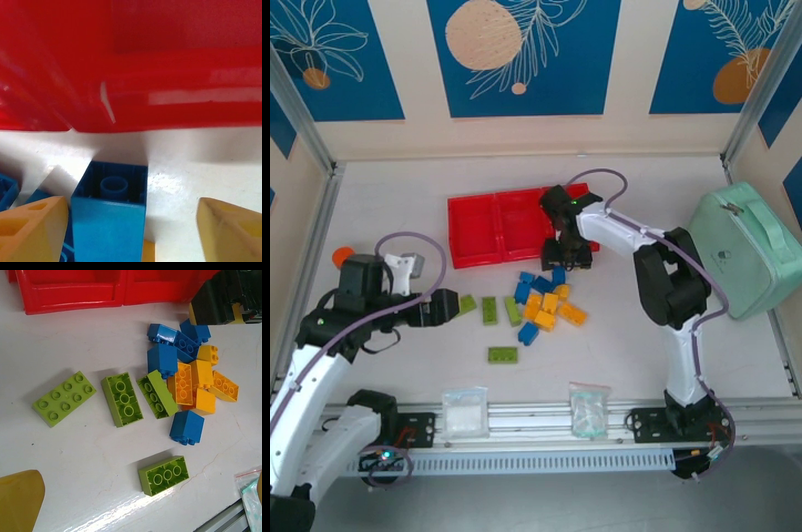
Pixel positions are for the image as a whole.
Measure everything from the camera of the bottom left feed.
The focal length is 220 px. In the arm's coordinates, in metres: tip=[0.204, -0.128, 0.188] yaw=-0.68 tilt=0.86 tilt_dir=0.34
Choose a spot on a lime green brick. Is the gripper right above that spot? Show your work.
Lime green brick: pixel (163, 474)
Going straight down, the gripper lands at: (69, 466)
Offset right in the picture ≈ 0.111 m
Offset up in the picture ≈ -0.013 m
Picture right, in the arm's axes = (cos(yaw), sin(yaw)) = (cos(-0.68), sin(-0.68)) = (0.778, -0.629)
Picture up, in the arm's axes = (-sin(yaw), cos(yaw)) = (0.629, 0.778)
Move = offset right * picture right + offset up * picture up = 0.111 * (0.778, -0.629) + (-0.013) * (0.629, 0.778) = (0.078, -0.080) m
Target = tip + move = (0.204, -0.128) + (0.078, -0.080) = (0.282, -0.208) m
Length of the move = sqrt(0.078^2 + (-0.080)^2) = 0.112 m
Lined up (within 0.02 m)? 0.112 >= 0.02, so no
